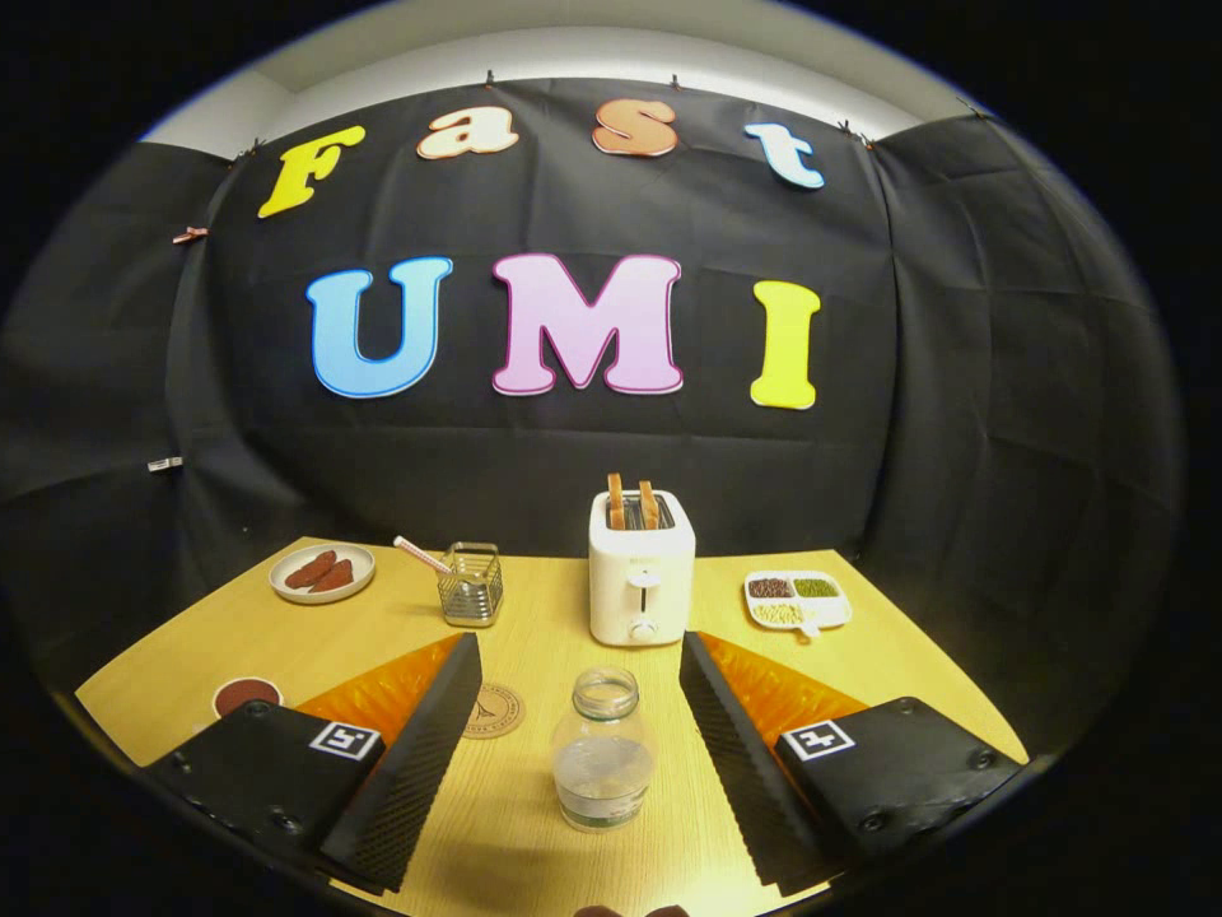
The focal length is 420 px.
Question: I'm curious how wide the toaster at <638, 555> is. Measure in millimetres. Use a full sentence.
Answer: The width of the toaster at <638, 555> is 112 millimetres.

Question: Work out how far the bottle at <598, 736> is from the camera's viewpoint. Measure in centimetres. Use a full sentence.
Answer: The distance between the lens and the bottle at <598, 736> is 16.9 centimetres.

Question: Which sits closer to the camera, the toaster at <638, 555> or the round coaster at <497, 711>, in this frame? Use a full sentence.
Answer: Comparing how far the toaster at <638, 555> and the round coaster at <497, 711> are from the camera, the nearer is the round coaster.

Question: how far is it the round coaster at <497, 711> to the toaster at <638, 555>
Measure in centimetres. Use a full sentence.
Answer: The real-world distance between the round coaster at <497, 711> and the toaster at <638, 555> is approximately 23.4 centimetres.

